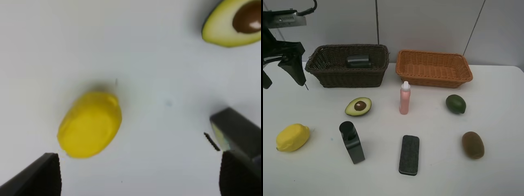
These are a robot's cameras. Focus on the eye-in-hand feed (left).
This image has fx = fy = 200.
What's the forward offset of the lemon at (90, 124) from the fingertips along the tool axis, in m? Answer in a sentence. The approach-axis offset between the TCP and the lemon at (90, 124) is 0.109 m.
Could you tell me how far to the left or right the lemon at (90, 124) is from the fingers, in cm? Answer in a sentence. To line the gripper up with the lemon at (90, 124), it needs to move 4.8 cm left.
